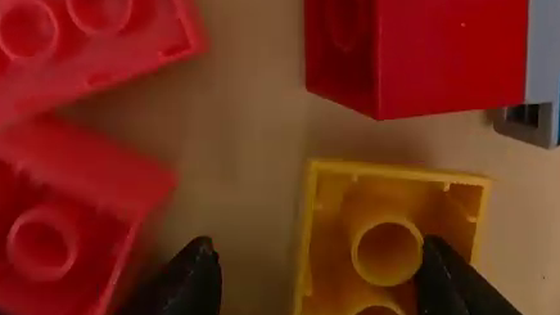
Q: From the camera, how far is the yellow block at 324,201 in meters?
A: The yellow block at 324,201 lies at roughly 0.10 metres from the camera.
Q: What's the camera's distance to the red block at 456,13 in meters?
A: From the lens, the red block at 456,13 is about 0.08 metres away.
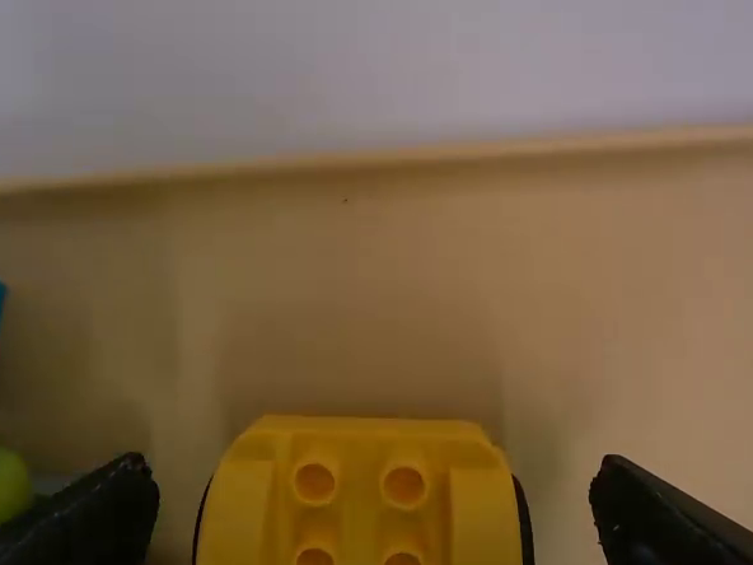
Q: From the camera, how far is the yellow wheeled block at 360,519 in meters?
A: The yellow wheeled block at 360,519 lies at roughly 0.09 metres from the camera.
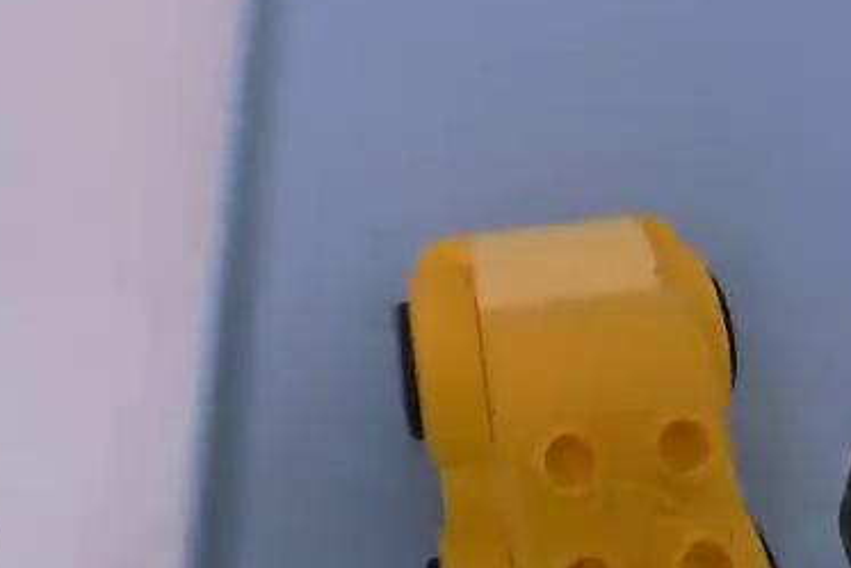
Q: From the camera, how far is the yellow taxi at 596,450 in meters?
A: The yellow taxi at 596,450 lies at roughly 0.13 metres from the camera.
